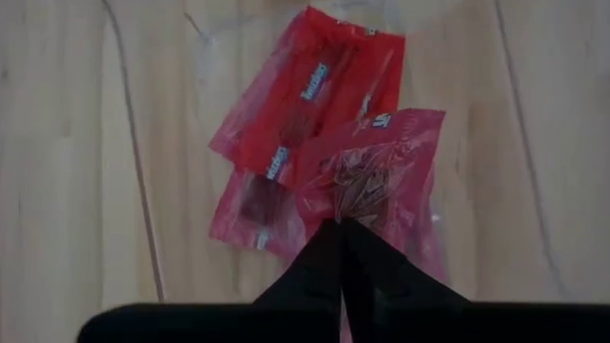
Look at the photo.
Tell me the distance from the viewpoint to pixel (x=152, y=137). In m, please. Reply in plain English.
Relative to the camera, pixel (x=152, y=137) sits at a depth of 0.220 metres.
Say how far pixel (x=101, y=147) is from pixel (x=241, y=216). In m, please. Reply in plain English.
The 3D distance between pixel (x=101, y=147) and pixel (x=241, y=216) comes to 0.109 metres.
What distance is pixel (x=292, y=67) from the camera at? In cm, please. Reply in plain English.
Pixel (x=292, y=67) appears at a camera distance of 20.5 centimetres.
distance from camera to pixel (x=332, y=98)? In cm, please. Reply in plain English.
Pixel (x=332, y=98) has a depth from the camera of 20.1 centimetres.
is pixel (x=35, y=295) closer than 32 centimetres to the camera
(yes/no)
Yes.
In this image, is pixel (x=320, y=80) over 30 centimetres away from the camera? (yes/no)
No.
